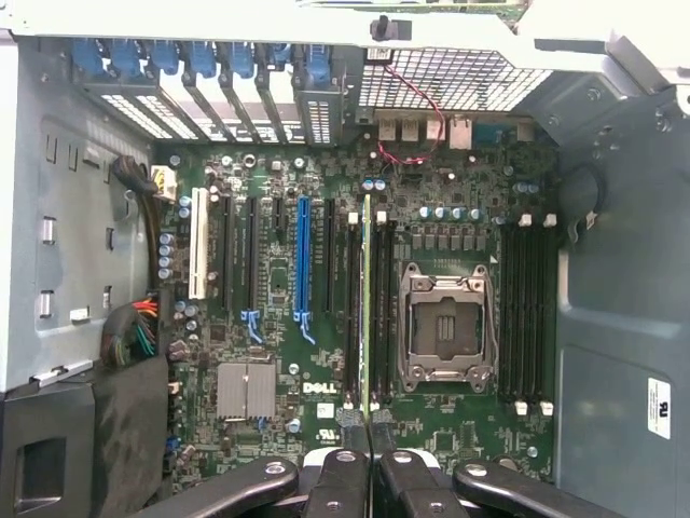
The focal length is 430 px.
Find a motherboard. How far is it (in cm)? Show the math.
Position in the image: (341, 277)
Opposite edges: (175, 313), (554, 303)
Span in the image = √((554 - 175)² + (313 - 303)²) = 379 px
True span ≈ 30.3 cm
Distance = focal length × true span / span in the image = 430 × 30.3 / 379 = 34.4 cm
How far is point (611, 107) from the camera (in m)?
0.235
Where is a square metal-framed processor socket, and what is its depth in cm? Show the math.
Position in the image: (446, 340)
Opposite edges: (446, 381), (448, 276)
Span in the image = √((448 - 446)² + (381 - 276)²) = 105 px
True span ≈ 8.3 cm
Distance = focal length × true span / span in the image = 430 × 8.3 / 105 = 34.0 cm
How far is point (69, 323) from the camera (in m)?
0.238
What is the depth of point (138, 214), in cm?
31.8
